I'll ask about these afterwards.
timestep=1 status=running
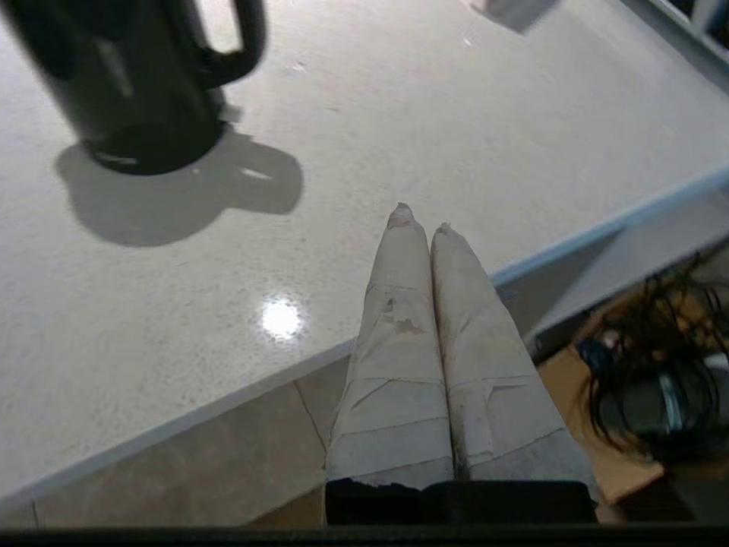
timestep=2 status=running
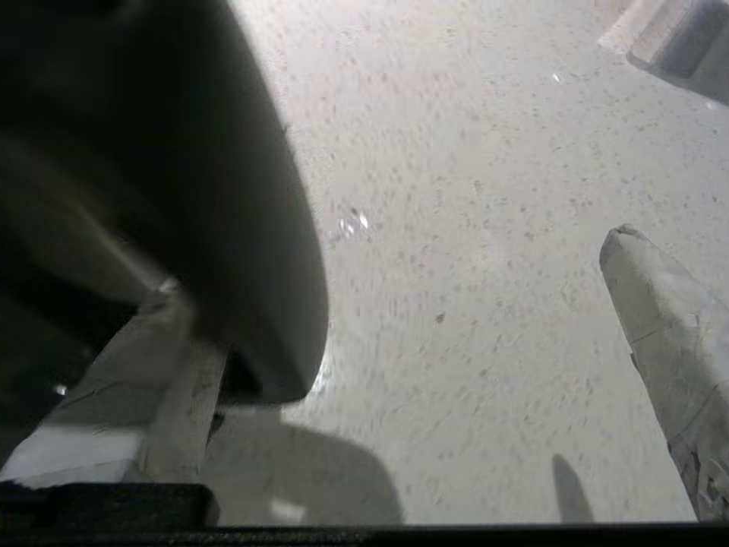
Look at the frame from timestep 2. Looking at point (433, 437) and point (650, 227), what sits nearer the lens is point (433, 437).
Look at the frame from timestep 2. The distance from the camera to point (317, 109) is 11.5 inches.
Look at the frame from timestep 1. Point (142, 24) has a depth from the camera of 12.8 inches.
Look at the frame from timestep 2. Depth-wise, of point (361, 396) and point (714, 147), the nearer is point (361, 396).
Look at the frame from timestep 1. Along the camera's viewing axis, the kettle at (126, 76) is 13.8 inches out.
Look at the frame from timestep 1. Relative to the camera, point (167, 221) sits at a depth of 16.4 inches.
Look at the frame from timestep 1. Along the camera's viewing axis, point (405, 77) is 20.2 inches out.
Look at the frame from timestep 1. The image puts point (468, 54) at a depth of 21.1 inches.
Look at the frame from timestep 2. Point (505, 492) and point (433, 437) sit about 1.5 inches from each other.
